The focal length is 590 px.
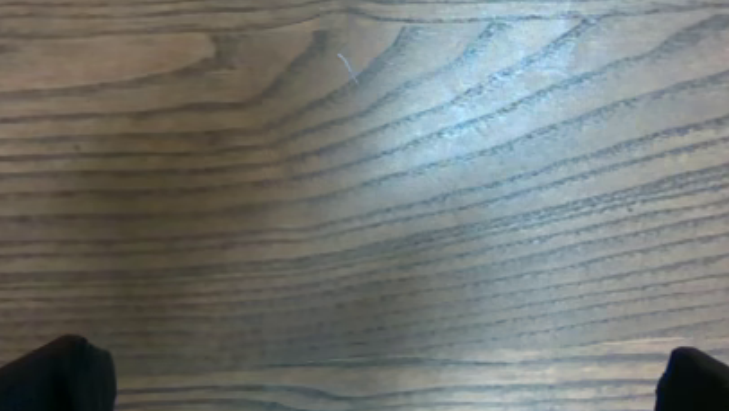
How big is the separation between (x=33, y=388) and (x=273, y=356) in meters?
0.14

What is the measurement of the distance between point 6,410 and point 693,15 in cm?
22.5

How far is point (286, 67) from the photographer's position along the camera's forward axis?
0.20 metres

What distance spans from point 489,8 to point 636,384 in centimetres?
15.0

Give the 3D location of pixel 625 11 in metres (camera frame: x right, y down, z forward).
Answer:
(0.093, -0.069, 0.200)

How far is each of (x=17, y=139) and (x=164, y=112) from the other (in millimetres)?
53

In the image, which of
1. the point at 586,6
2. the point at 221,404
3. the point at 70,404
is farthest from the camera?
the point at 221,404

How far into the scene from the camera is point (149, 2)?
200 mm

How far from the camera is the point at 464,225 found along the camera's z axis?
21.1 centimetres

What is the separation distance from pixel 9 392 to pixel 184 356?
146 mm

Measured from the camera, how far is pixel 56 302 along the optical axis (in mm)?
215

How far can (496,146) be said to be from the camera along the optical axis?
20.7cm

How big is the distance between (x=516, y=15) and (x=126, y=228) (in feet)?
0.52

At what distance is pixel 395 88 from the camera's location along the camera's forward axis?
0.20 metres

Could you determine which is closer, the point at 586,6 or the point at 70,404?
the point at 70,404

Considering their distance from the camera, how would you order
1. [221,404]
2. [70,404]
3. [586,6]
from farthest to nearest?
[221,404] > [586,6] > [70,404]

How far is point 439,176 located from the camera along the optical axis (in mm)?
209

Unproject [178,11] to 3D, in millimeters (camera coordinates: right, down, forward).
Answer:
(-65, -68, 201)

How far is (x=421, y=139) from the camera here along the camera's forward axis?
8.14 inches

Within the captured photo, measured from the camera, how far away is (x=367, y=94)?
0.20 m

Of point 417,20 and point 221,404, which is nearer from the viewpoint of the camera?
point 417,20

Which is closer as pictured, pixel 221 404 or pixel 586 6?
pixel 586 6

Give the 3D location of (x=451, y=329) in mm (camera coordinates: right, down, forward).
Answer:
(32, 45, 217)
